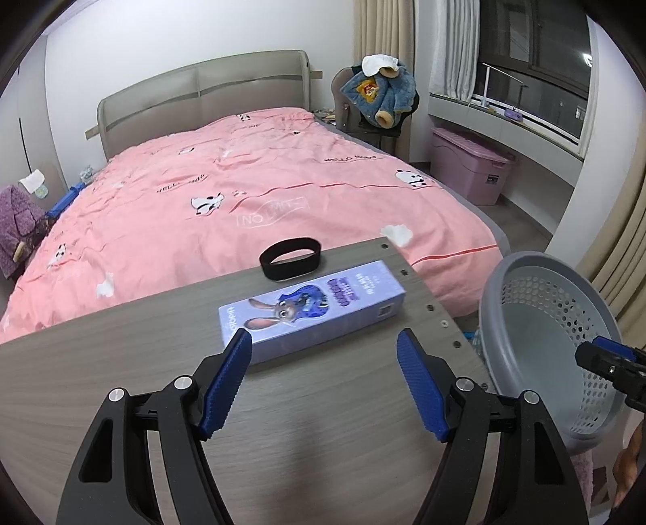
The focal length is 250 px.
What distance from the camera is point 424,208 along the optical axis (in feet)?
1.686

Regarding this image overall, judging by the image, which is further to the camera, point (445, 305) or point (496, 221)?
point (496, 221)

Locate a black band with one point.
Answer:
(291,258)

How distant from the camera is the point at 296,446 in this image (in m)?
0.143

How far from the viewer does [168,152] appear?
1033mm

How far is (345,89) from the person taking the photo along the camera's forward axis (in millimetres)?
1169

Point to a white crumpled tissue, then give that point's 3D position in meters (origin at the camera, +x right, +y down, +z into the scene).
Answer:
(398, 233), at (0.139, -0.079, 0.449)

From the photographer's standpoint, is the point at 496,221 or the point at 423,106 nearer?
the point at 496,221

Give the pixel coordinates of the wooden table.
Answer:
[120,383]

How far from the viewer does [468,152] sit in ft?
4.543

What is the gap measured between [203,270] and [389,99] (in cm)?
137.4

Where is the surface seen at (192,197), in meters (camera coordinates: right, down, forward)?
(-0.332, -0.198, 0.542)

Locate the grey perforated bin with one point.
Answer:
(544, 323)

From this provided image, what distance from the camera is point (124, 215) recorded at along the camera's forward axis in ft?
1.699

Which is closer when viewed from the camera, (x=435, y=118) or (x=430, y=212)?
(x=430, y=212)

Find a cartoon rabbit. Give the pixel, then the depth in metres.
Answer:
[313, 306], 0.191 metres

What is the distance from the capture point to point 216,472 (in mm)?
123

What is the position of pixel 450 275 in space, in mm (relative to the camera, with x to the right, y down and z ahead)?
(236, 0, 424)

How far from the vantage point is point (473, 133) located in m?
1.617

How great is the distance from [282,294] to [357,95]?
147.1cm

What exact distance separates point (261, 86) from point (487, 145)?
193.8 centimetres

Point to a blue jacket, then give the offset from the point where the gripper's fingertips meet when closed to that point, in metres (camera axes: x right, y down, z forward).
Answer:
(379, 96), offset (0.317, -1.056, 0.994)

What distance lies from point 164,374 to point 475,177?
1956 millimetres
